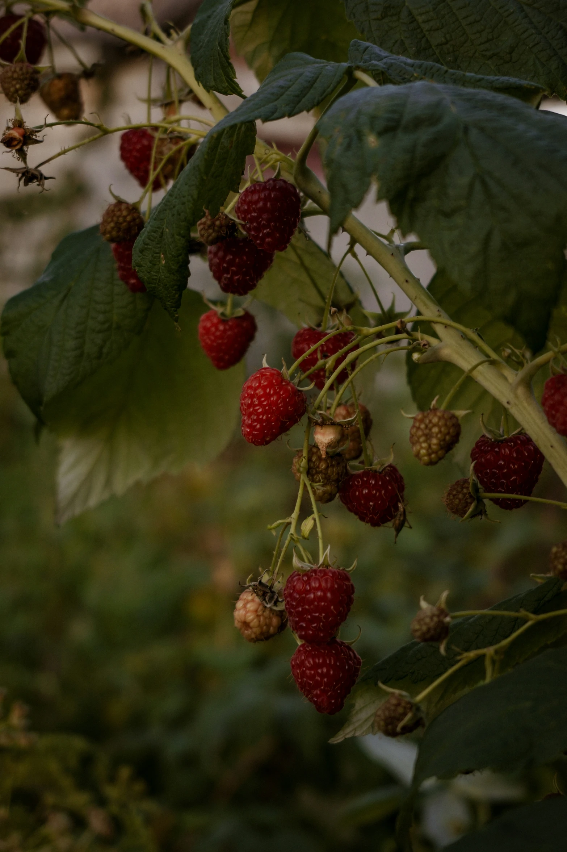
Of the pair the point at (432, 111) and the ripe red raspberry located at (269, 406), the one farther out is the ripe red raspberry located at (269, 406).
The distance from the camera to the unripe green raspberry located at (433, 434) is 0.300 meters.
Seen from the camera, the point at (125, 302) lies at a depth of 0.377 meters.
